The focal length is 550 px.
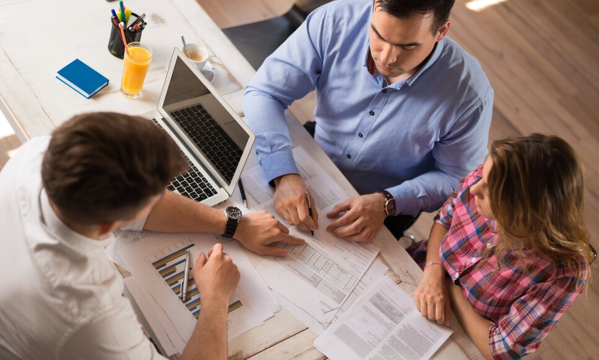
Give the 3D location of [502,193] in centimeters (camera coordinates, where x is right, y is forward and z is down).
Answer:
(46, 125, 3)

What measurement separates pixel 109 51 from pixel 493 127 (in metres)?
2.13

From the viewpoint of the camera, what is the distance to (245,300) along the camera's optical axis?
131 centimetres

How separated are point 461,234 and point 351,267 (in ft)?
1.08

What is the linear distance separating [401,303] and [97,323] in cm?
76

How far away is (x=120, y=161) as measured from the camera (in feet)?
2.94

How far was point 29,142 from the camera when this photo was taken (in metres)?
1.14

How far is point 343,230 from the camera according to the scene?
1.47m

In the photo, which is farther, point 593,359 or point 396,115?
point 593,359

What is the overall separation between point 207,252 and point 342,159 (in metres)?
0.65

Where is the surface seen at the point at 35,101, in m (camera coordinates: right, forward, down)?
(-0.72, 1.50, -0.21)

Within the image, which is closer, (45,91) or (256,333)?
(256,333)

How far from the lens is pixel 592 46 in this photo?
356 cm

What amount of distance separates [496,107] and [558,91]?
18.4 inches

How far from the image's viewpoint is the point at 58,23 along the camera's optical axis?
1673mm

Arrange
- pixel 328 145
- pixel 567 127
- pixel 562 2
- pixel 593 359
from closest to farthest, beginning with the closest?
pixel 328 145, pixel 593 359, pixel 567 127, pixel 562 2

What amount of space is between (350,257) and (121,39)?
0.92m

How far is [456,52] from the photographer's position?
1579 millimetres

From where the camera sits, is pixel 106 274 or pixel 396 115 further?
pixel 396 115

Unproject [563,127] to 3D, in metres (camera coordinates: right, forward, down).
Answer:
(1.48, 3.09, -0.29)

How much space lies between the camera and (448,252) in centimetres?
153

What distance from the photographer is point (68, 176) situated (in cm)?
88

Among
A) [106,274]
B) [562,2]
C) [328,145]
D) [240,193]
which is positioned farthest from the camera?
[562,2]
